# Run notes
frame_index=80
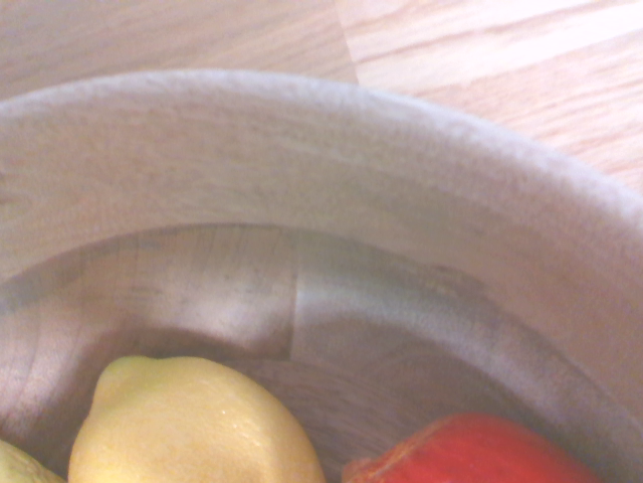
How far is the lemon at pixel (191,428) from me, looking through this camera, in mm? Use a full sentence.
From the lens, the lemon at pixel (191,428) is about 164 millimetres away.

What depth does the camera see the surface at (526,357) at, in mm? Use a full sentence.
In camera coordinates, the surface at (526,357) has a depth of 156 millimetres.

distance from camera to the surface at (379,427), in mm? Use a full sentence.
The z-distance from the camera to the surface at (379,427) is 196 millimetres.

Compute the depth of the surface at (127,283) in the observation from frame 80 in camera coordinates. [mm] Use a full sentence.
From where the picture was taken, the surface at (127,283) in the observation from frame 80 is about 181 millimetres away.

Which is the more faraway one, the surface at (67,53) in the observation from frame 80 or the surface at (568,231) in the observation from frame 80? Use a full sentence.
As for the surface at (67,53) in the observation from frame 80 and the surface at (568,231) in the observation from frame 80, the farther away is the surface at (67,53) in the observation from frame 80.

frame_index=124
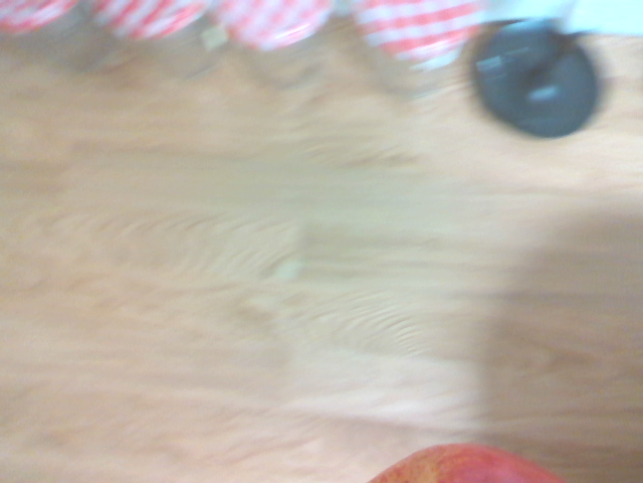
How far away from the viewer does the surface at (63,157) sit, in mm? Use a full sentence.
Along the camera's viewing axis, the surface at (63,157) is 510 millimetres out.

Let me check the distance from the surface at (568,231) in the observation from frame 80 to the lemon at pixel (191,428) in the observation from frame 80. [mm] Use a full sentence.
Measured point to point, the surface at (568,231) in the observation from frame 80 and the lemon at pixel (191,428) in the observation from frame 80 are 108 millimetres apart.

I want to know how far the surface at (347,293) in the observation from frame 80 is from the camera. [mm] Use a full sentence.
As far as I can tell, the surface at (347,293) in the observation from frame 80 is 175 millimetres from the camera.

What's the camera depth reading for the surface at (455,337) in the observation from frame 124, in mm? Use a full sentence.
Seen from the camera, the surface at (455,337) in the observation from frame 124 lies at a depth of 477 millimetres.

